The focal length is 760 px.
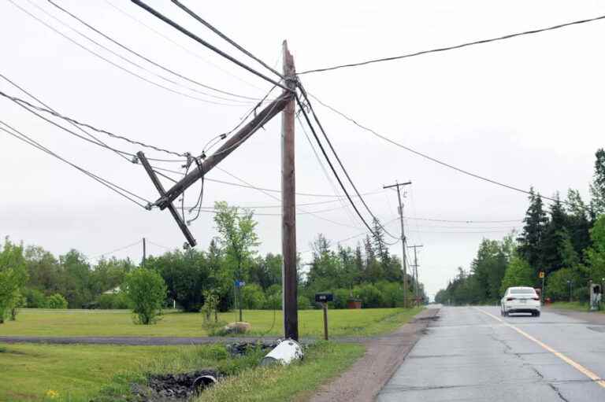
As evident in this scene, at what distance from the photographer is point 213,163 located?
56.6 ft

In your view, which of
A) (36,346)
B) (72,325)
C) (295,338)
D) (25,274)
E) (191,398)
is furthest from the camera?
(72,325)

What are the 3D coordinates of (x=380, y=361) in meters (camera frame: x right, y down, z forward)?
(1.79, 3.70, 17.59)

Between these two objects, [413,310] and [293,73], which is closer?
[293,73]

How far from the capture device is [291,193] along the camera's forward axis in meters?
20.1

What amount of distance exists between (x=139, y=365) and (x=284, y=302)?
13.9 ft

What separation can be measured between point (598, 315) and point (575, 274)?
32.3 m

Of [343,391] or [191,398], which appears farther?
[191,398]

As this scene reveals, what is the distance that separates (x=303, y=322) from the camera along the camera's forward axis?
1542 inches

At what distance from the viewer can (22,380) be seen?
652 inches

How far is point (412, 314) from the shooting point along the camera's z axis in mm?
52562

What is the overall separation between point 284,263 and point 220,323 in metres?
16.4

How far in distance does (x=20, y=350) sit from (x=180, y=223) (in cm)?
855

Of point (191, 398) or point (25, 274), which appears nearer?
point (191, 398)

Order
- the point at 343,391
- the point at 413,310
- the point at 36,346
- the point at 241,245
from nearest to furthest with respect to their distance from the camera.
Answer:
1. the point at 343,391
2. the point at 36,346
3. the point at 241,245
4. the point at 413,310

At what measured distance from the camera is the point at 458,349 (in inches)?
773

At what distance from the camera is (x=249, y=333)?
3047 centimetres

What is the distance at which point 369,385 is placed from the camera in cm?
1337

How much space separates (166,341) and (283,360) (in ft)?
35.9

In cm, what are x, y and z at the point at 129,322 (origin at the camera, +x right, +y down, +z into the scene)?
(-1075, 755, 4756)

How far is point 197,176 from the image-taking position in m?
16.8

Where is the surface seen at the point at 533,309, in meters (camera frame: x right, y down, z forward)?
(11.90, 5.60, 39.38)

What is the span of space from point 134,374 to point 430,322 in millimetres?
20717
